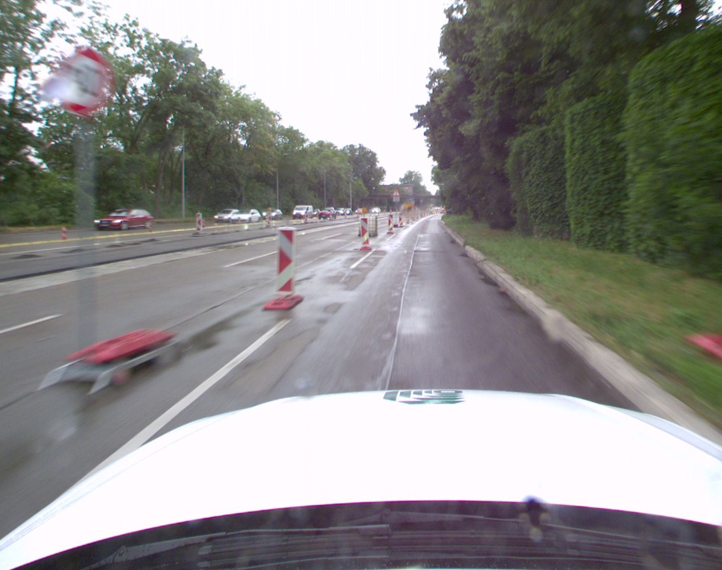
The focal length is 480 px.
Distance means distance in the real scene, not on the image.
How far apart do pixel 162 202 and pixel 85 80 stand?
168 feet

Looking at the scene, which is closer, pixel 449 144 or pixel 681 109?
pixel 681 109

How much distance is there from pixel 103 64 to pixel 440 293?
599 cm

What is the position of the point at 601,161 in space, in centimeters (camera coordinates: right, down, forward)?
(671, -333, 1240)

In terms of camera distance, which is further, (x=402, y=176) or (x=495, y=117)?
(x=402, y=176)

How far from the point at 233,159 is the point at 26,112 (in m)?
30.9

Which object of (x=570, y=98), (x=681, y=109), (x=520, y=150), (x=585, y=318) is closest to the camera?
(x=585, y=318)

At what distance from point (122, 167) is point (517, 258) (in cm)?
3701

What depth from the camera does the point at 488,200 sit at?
27013 mm

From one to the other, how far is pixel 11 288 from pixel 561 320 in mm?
10732

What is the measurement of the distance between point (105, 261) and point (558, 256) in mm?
12842

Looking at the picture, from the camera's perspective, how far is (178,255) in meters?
16.5

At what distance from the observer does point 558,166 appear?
16.5m

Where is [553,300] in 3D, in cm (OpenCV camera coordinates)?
(277, 22, 673)

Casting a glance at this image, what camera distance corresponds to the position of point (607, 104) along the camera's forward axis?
11966 millimetres

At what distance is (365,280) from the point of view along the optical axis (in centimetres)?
1041

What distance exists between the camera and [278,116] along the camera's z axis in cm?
6754

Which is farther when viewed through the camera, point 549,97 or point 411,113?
point 411,113

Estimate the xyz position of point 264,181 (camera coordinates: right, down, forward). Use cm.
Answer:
(-1447, -1615, 7606)

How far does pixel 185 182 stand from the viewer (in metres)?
60.7

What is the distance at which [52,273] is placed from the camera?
1290 centimetres

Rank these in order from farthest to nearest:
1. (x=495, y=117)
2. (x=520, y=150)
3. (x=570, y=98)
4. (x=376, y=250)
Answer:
(x=495, y=117) > (x=520, y=150) > (x=376, y=250) > (x=570, y=98)

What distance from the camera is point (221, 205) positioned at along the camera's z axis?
59297 mm
